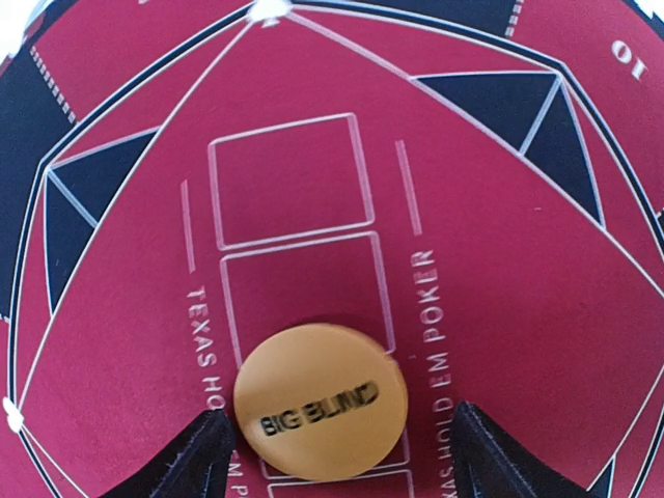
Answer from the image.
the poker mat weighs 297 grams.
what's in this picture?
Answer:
a round yellow-orange big blind button sits on a red texas hold em poker mat, with two dark gripper tips at the bottom edge.
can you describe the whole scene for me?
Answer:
a red and dark navy poker mat fills the view, printed with white lines, card outlines and the words texas hold em poker. a yellow-orange disc marked big blind rests over one of the card outlines. two dark gripper tips poke in from the bottom.
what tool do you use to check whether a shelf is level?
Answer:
a spirit level
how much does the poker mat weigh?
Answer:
297 grams
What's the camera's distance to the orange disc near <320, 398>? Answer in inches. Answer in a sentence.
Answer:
The depth is 3.6 inches.
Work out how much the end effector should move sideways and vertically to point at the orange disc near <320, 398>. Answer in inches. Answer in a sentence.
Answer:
It needs 0.2 inches left and 0.4 inches up.
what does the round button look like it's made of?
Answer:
it looks like smooth plastic.
